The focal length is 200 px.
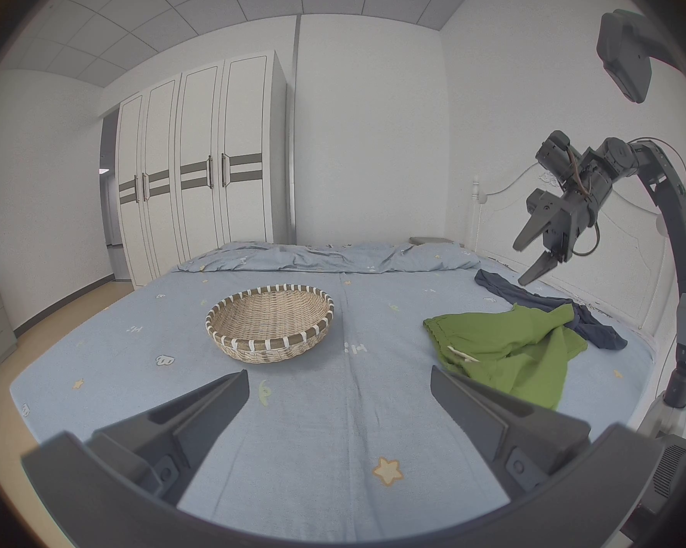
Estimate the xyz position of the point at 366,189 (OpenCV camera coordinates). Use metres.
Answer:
(0.219, -0.796, 1.787)

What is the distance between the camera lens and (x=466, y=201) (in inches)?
60.03

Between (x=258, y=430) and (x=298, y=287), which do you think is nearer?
(x=258, y=430)

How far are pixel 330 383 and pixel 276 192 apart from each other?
1.461 meters

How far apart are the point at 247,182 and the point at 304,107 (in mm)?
980

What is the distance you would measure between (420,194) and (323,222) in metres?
0.999

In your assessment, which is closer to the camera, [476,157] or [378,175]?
[476,157]

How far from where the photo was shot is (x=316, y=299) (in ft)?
1.626

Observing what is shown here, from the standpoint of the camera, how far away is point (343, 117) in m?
1.553

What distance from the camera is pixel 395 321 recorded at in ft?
1.651

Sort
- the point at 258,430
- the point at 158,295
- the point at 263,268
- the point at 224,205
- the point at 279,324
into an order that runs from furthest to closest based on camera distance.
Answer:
the point at 224,205
the point at 263,268
the point at 158,295
the point at 279,324
the point at 258,430

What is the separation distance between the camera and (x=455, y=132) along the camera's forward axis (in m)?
1.501

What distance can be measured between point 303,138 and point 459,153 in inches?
56.46

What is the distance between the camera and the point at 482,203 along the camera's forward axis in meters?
1.255

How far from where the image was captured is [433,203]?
1867 mm

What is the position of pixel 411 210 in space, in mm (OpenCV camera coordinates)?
(672, -626, 1874)

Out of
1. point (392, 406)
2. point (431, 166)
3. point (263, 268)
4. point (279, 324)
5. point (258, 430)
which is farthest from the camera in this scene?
point (431, 166)

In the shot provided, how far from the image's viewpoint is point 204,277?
796mm

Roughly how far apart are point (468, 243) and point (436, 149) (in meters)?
1.019

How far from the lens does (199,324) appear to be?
456mm

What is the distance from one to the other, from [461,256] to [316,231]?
51.07 inches

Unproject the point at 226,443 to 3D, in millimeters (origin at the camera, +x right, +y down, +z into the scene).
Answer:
(-155, 227, 193)

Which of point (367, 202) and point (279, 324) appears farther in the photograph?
point (367, 202)
